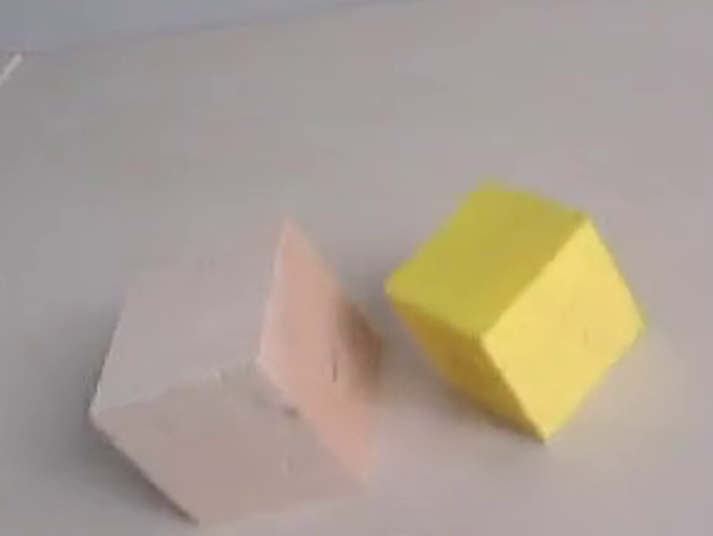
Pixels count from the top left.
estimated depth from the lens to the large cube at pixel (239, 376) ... 0.439 meters
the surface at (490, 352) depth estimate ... 0.419 meters
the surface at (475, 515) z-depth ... 0.450 meters
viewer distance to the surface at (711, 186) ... 0.508 meters
